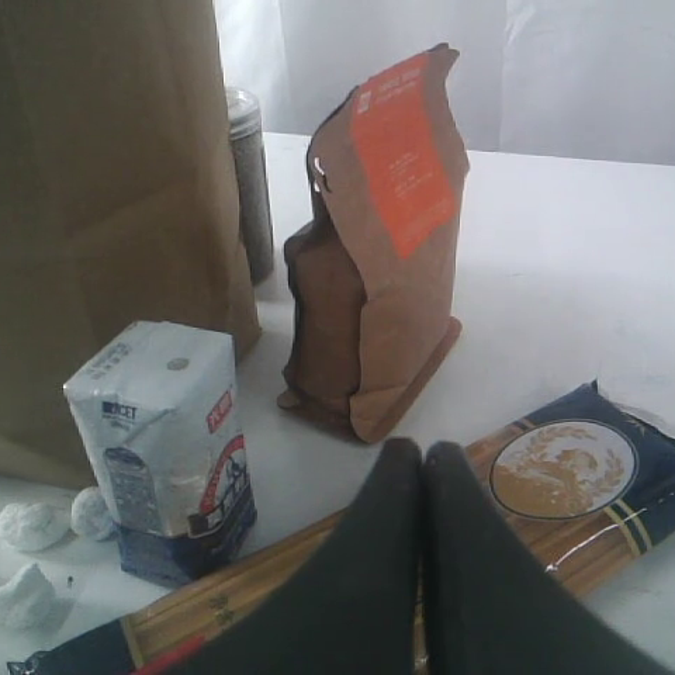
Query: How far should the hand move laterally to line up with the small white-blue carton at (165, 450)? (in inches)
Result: Maybe 3.5 inches to the left.
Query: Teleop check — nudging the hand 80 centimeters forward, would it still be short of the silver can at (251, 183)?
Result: no
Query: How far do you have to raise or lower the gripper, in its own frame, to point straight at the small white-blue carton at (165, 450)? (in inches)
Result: The gripper should go 2.5 inches down.
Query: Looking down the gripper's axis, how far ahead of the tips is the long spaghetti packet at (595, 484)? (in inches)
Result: 6.3 inches ahead.
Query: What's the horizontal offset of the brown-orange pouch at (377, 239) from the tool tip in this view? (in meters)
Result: Just about 0.019 meters to the left.
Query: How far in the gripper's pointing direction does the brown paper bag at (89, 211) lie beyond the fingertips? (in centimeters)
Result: About 17.5 centimeters.
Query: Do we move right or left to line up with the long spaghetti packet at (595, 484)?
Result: Pretty sure it's right.
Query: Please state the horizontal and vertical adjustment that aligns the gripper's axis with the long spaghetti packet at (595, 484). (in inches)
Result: The gripper should go 3.1 inches to the right and 4.4 inches down.
